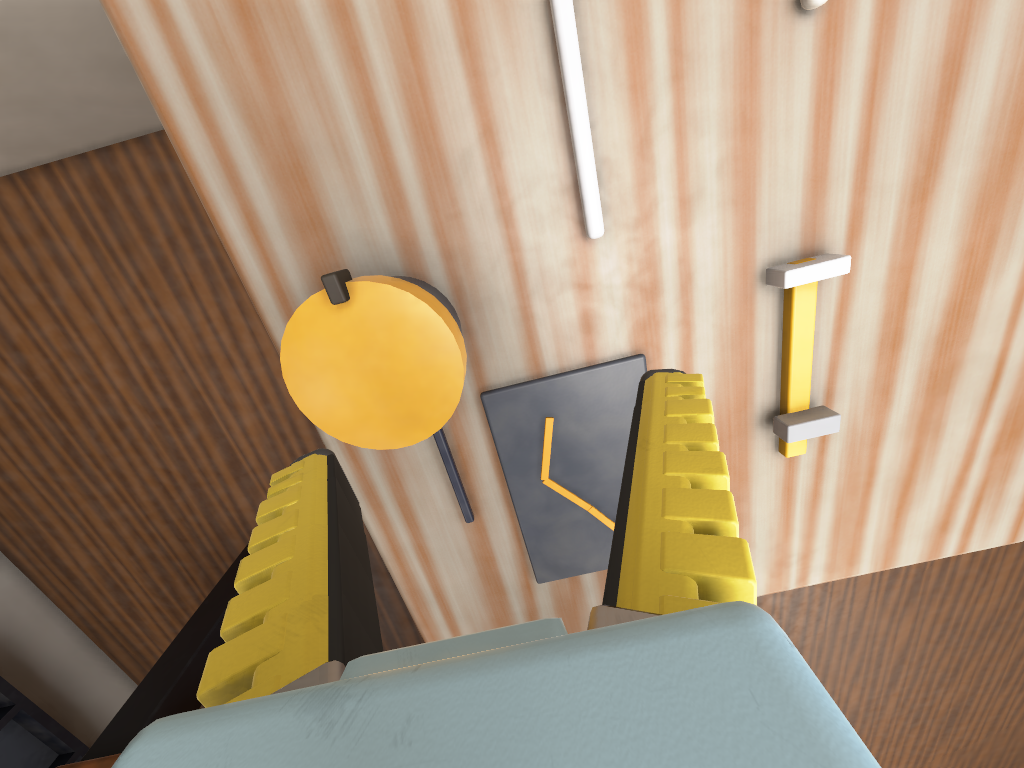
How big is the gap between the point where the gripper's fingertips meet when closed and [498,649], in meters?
0.093

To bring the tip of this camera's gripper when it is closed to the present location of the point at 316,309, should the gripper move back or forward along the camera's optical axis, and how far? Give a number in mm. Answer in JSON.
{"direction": "forward", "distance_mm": 99}

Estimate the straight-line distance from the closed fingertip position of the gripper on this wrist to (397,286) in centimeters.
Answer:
14.6

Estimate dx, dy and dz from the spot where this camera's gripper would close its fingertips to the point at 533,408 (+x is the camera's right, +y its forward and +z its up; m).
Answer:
(0.028, 0.231, -0.002)

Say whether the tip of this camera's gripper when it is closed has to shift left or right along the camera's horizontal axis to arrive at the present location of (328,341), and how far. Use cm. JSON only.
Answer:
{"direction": "left", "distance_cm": 11.0}

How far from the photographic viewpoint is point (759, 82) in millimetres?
284

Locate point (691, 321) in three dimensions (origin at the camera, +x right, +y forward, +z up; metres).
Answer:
(0.165, 0.352, 0.057)

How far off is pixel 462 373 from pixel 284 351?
0.115 m

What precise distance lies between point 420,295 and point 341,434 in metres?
0.114

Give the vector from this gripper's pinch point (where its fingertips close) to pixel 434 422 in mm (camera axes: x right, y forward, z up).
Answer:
(-48, 133, -6)

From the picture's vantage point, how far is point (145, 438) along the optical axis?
118.8cm

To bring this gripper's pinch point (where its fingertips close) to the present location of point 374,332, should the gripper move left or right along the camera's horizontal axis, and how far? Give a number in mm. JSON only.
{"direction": "left", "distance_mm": 80}

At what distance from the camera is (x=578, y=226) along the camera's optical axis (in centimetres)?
31.6

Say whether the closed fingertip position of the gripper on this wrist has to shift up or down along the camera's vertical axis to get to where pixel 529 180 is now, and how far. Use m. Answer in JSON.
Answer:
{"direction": "up", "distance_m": 0.182}

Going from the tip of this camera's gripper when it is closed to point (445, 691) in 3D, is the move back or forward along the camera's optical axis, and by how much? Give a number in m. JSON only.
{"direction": "back", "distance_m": 0.096}

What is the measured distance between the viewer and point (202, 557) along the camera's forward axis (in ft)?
4.518

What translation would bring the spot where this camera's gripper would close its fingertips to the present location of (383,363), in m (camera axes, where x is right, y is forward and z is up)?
(-0.077, 0.113, 0.035)

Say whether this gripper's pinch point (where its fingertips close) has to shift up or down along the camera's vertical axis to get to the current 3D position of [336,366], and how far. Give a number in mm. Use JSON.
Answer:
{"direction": "up", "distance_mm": 33}

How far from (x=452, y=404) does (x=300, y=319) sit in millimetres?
110

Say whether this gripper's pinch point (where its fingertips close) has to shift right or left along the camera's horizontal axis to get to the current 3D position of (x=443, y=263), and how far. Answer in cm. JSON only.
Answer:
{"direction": "left", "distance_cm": 5.0}
